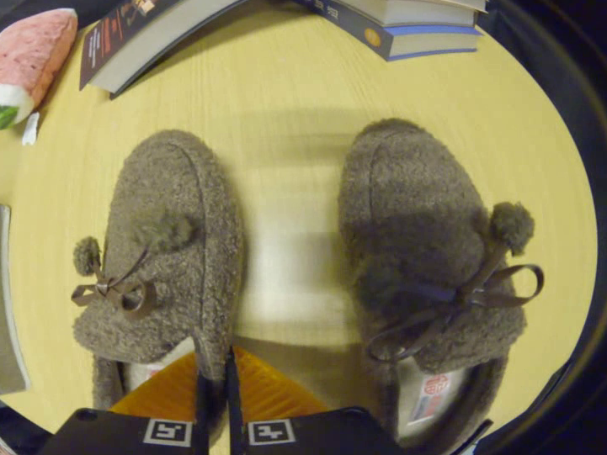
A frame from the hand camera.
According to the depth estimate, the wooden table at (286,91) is 18.9 centimeters from the camera.
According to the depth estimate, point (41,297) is 15.5 centimeters from the camera.
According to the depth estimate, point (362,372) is 14.9 centimeters from the camera.
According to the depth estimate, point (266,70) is 19.4 centimeters from the camera.
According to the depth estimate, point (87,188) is 17.6 centimeters from the camera.
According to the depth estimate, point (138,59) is 16.3 centimeters from the camera.
